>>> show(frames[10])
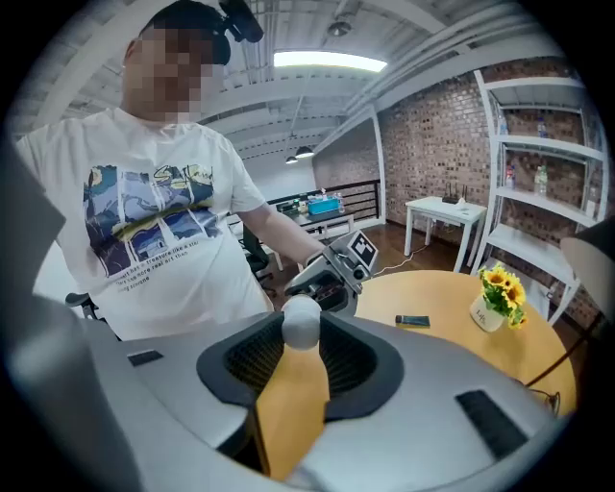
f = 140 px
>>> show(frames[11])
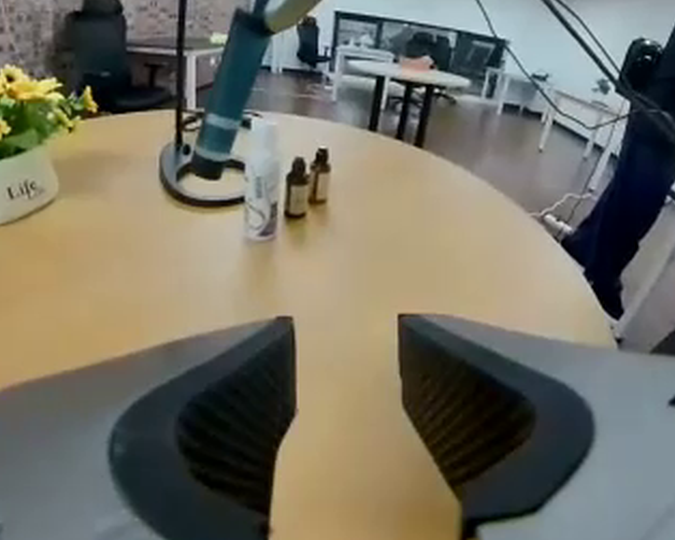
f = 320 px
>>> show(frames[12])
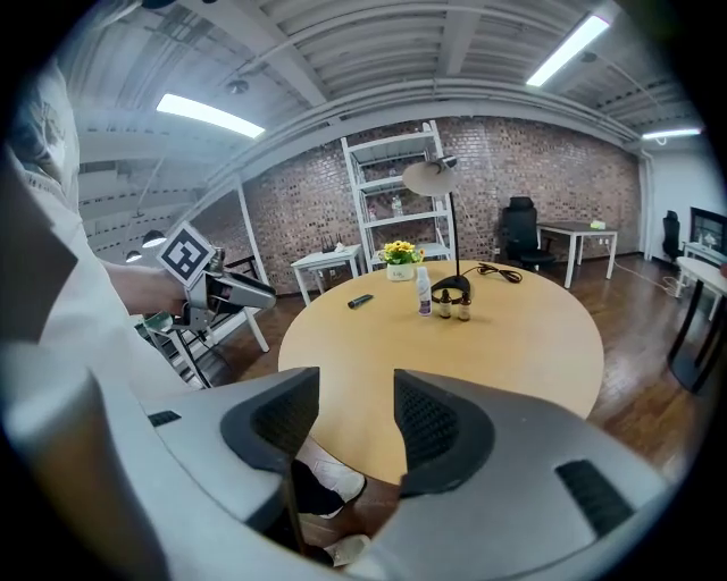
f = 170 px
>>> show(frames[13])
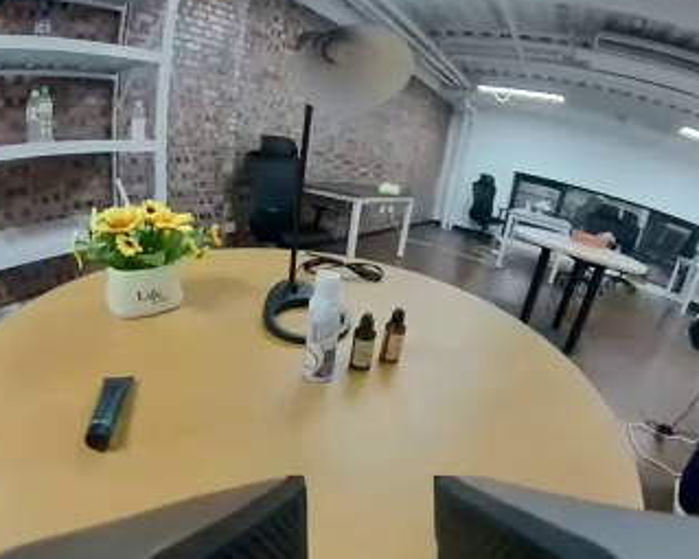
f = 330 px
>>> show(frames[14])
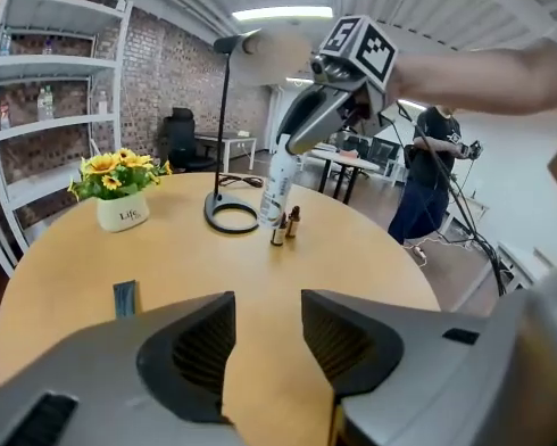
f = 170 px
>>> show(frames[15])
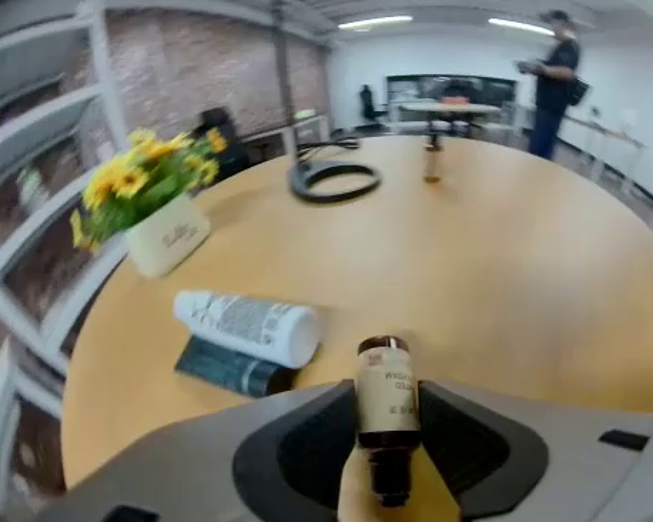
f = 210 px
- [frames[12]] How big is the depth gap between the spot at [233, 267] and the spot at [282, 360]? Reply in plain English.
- The spot at [233, 267] is 225 cm farther back.
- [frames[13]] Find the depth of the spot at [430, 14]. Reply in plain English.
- The depth is 343 cm.
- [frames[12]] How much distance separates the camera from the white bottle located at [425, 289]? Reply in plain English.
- I'd estimate 45 cm.
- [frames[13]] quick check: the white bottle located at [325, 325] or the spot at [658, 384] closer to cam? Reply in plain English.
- I'd say the white bottle located at [325, 325].
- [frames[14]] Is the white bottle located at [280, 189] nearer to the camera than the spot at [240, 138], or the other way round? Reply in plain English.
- the white bottle located at [280, 189]
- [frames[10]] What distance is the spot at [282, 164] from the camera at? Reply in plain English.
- I'd estimate 506 cm.
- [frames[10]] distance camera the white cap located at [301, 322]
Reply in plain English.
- Around 10 cm.
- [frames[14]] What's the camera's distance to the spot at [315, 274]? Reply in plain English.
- Estimated at 34 cm.
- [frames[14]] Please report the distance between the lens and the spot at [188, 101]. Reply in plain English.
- The camera is 215 cm from the spot at [188, 101].
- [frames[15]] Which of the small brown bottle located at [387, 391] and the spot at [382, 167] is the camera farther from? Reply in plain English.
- That's the spot at [382, 167].
